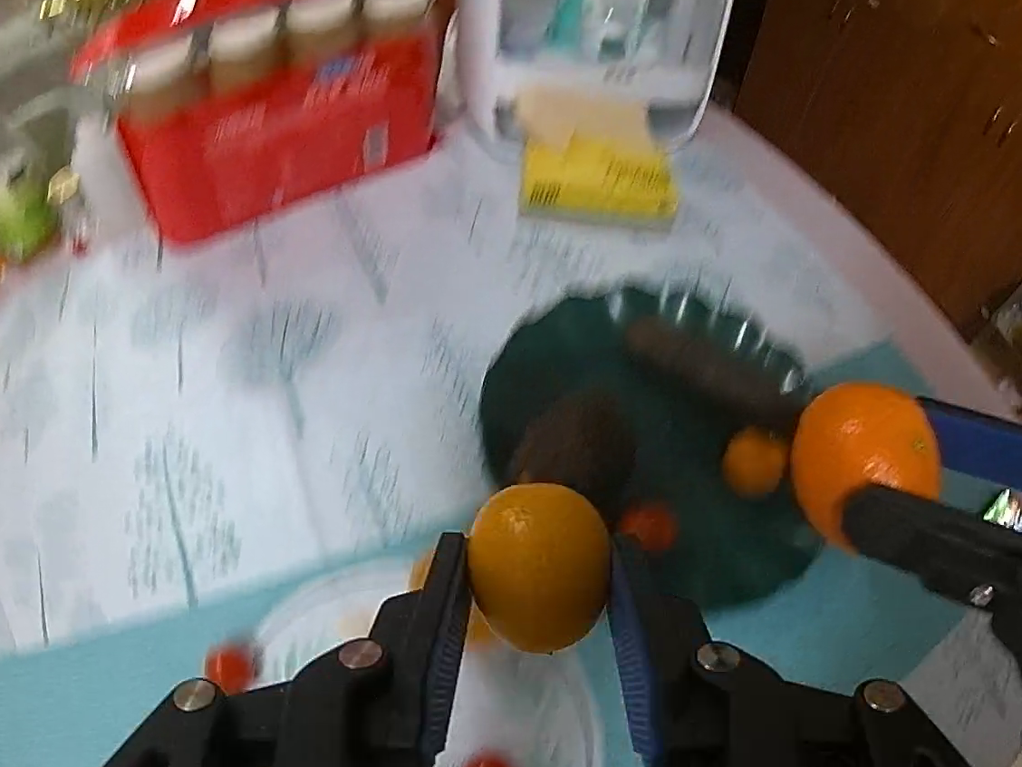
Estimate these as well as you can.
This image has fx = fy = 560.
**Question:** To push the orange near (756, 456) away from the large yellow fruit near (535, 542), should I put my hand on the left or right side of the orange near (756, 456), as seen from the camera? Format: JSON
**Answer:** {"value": "left"}

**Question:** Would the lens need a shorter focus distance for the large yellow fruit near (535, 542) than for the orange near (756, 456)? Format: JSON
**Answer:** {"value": "yes"}

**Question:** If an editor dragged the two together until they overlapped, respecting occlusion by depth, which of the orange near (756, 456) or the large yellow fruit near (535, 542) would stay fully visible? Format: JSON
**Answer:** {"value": "the large yellow fruit"}

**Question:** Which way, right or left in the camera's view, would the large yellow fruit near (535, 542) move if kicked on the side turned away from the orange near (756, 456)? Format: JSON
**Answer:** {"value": "right"}

